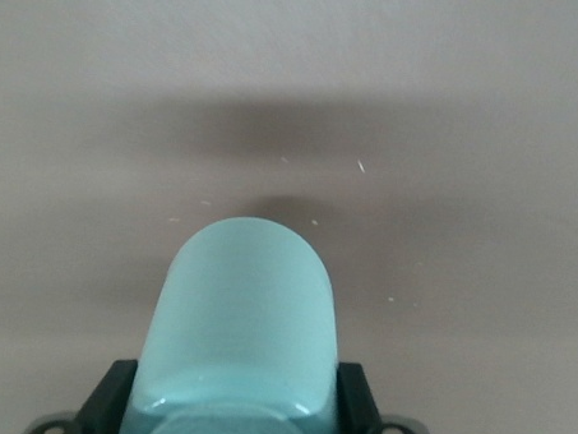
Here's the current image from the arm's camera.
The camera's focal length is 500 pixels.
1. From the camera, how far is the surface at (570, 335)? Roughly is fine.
29 cm
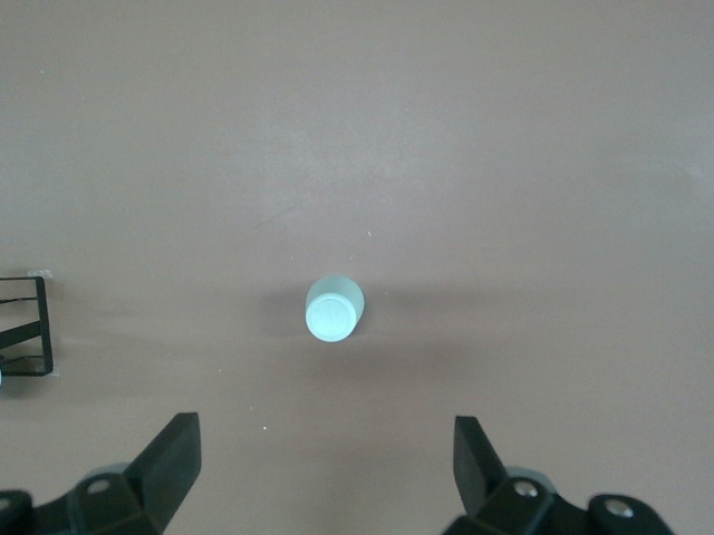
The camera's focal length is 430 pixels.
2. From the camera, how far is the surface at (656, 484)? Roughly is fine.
60 cm
